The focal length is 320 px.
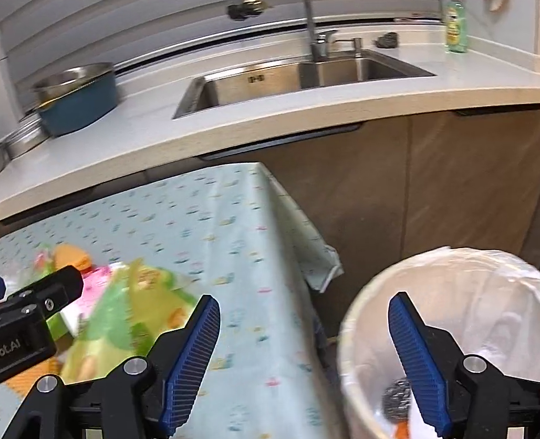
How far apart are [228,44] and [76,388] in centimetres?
110.1

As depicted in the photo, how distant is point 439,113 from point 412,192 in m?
0.19

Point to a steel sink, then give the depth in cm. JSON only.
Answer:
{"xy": [302, 77], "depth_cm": 94.2}

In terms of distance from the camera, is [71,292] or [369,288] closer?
[71,292]

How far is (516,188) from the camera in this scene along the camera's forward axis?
705 mm

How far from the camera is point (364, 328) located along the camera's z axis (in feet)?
0.99

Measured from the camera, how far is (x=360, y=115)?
0.53 metres

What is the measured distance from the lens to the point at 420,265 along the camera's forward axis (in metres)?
0.32

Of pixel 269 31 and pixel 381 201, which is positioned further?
pixel 269 31

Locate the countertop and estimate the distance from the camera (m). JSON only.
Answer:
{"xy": [407, 98], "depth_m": 0.522}

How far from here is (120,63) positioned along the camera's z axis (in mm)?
954

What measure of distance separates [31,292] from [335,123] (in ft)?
1.69

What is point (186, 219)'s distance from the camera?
0.44 m

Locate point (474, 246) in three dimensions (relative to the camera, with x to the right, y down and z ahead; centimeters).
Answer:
(58.9, 7.9, 81.2)

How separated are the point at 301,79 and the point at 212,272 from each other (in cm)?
79.5

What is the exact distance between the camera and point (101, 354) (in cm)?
18.6

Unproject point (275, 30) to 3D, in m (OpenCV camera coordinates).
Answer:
(0.005, -0.637, 0.974)

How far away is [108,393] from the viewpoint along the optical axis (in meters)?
0.07

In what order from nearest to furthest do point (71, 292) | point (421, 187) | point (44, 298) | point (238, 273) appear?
point (44, 298)
point (71, 292)
point (238, 273)
point (421, 187)

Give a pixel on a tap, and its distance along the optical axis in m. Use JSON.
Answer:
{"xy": [308, 7], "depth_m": 0.788}
